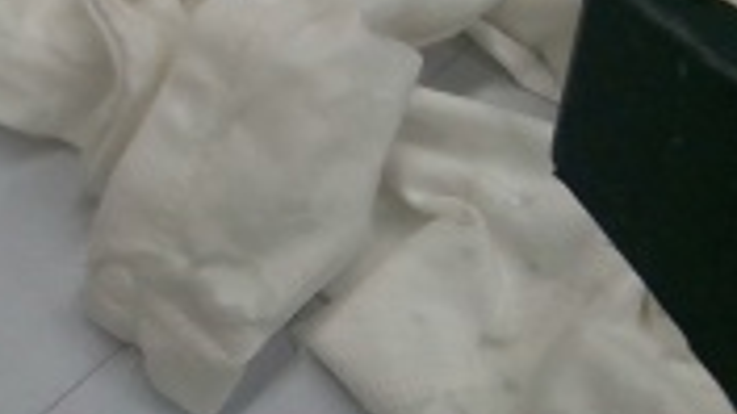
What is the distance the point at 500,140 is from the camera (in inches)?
10.35

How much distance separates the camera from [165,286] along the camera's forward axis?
197mm

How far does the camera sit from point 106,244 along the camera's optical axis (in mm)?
196

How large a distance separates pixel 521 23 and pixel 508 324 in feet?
0.32

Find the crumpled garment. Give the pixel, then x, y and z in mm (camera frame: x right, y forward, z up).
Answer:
(374,85), at (1, 206, 27)

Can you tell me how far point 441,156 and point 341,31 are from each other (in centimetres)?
6.6

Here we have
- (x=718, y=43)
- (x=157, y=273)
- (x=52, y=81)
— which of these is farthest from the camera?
(x=52, y=81)

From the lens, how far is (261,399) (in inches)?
8.34

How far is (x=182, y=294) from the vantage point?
19.7 cm

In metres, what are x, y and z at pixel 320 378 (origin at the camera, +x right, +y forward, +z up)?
(-0.012, 0.219, -0.040)

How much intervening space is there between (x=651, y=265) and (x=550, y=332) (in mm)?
146

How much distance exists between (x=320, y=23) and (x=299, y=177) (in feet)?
0.12

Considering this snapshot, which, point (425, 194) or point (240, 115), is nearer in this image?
point (240, 115)

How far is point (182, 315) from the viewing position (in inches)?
7.82

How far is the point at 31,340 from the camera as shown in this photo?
197 mm

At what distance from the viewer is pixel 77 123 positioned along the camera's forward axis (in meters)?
0.23

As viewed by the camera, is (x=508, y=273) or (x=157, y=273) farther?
(x=508, y=273)

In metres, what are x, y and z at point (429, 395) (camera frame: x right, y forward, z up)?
(0.013, 0.226, -0.044)
